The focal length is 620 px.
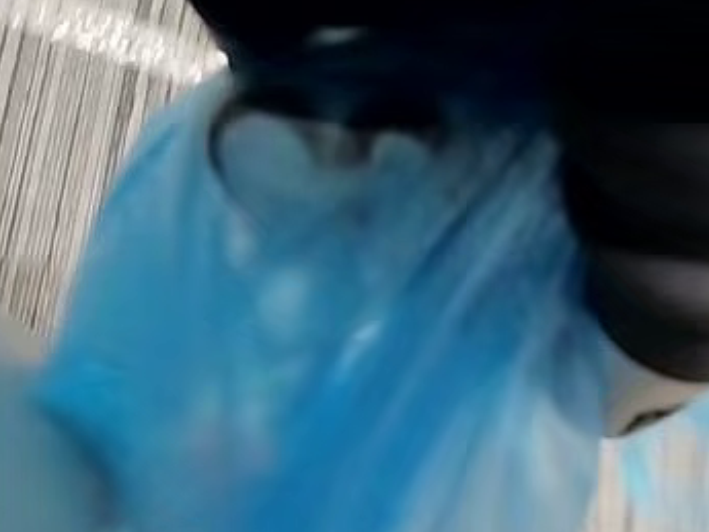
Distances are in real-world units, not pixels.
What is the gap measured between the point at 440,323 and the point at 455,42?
0.036 meters

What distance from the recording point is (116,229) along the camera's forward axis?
0.342ft

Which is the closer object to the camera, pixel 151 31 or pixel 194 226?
pixel 194 226

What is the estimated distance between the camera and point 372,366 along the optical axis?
0.093m

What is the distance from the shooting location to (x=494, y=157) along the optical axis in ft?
0.252

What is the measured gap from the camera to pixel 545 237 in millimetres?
79

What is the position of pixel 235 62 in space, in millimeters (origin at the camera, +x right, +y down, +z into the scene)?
(-13, -24, 86)

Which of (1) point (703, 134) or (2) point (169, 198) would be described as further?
(2) point (169, 198)

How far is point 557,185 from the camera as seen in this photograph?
0.073m

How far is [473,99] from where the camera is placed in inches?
2.91

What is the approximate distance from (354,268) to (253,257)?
0.015 metres

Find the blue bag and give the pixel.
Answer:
[325, 438]

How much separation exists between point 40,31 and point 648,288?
23.89 inches

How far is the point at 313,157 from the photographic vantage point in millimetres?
84

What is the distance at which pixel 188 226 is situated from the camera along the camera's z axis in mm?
96

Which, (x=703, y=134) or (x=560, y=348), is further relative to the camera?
(x=560, y=348)

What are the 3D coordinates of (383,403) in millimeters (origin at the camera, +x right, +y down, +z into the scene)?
(4, 21, 94)

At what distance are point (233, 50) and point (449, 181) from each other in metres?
0.030
